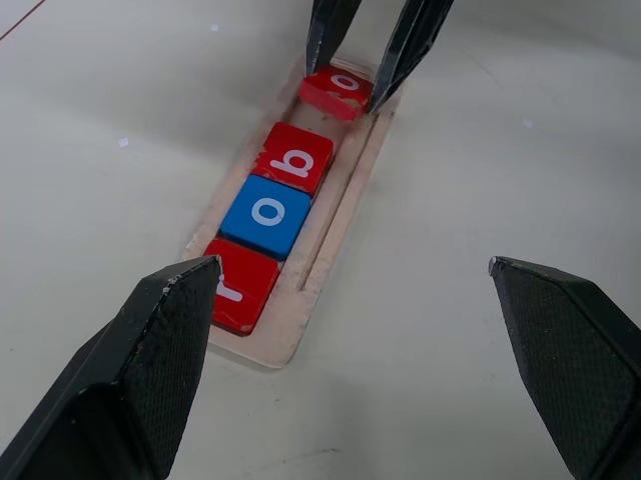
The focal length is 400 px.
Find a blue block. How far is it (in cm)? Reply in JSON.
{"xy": [267, 212], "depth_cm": 16.9}
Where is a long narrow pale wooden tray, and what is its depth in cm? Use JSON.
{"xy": [272, 344], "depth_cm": 14.6}
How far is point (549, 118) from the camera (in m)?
0.204
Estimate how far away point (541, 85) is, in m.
0.213
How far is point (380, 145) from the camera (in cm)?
18.6
